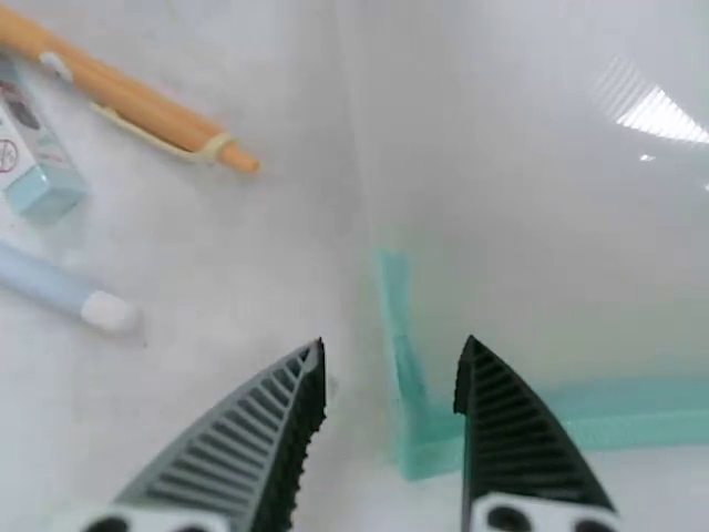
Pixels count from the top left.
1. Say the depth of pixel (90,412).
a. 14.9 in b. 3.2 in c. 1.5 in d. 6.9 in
d. 6.9 in
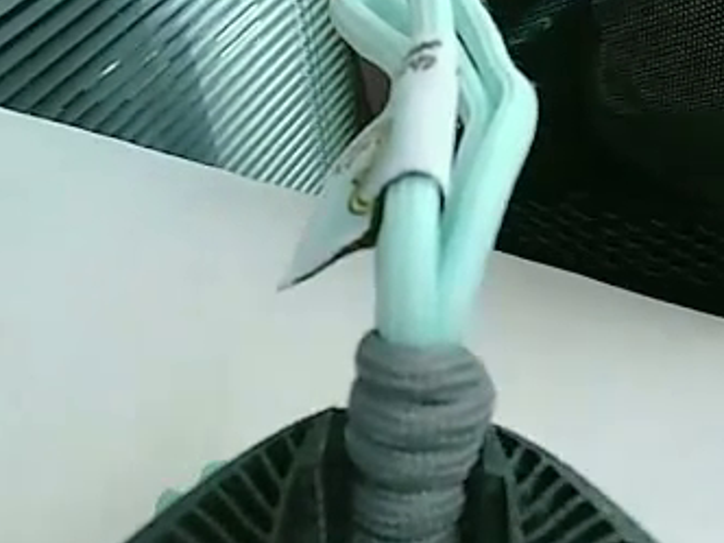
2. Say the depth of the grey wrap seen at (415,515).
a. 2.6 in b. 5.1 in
b. 5.1 in
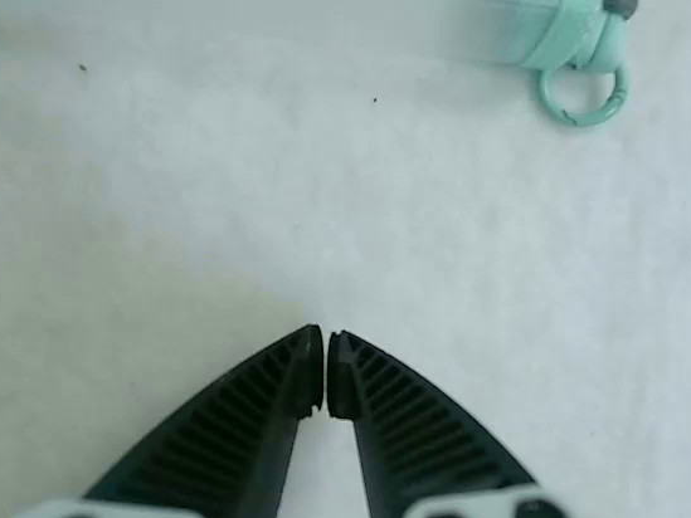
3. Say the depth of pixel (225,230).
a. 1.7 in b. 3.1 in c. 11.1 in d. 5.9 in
d. 5.9 in
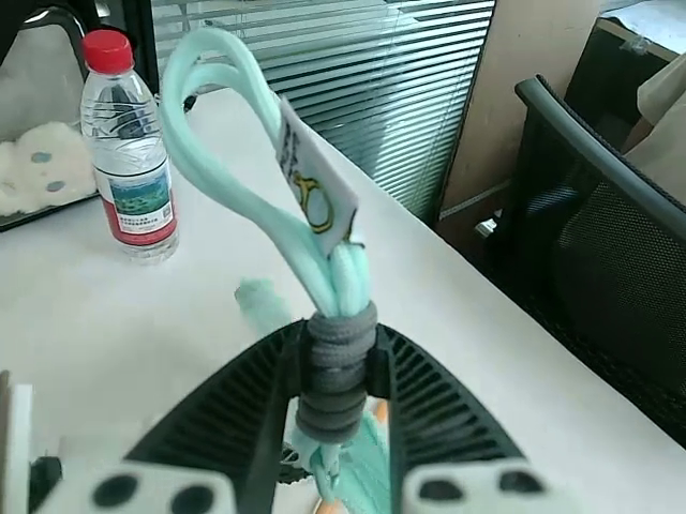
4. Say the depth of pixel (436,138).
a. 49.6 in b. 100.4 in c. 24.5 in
a. 49.6 in
